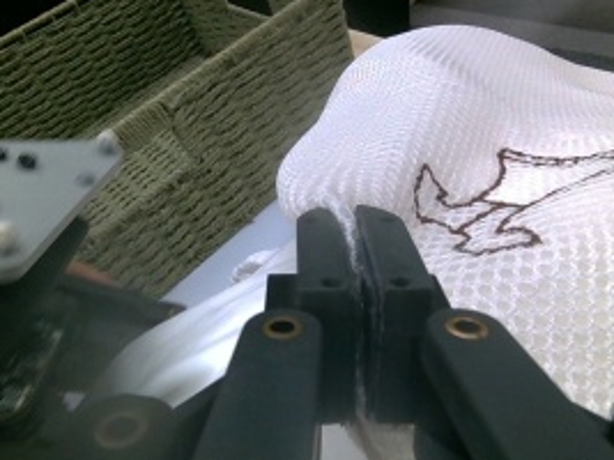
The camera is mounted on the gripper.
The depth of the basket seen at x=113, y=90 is 0.514 m.
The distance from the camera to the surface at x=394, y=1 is 1.250 m.
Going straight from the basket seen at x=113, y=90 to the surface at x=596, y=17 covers 1.514 m.
